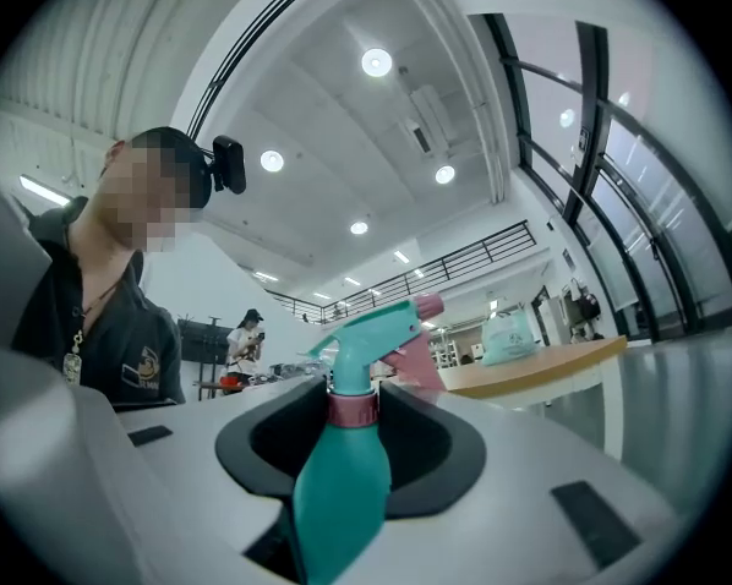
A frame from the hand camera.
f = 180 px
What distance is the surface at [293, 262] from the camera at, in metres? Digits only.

6.441

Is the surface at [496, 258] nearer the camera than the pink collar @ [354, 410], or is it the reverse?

pink collar @ [354, 410]

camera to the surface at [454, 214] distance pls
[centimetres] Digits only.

469.9

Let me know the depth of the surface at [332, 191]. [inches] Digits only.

165.4

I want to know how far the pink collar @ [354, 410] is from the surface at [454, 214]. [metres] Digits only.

5.695

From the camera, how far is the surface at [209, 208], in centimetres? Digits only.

375.7

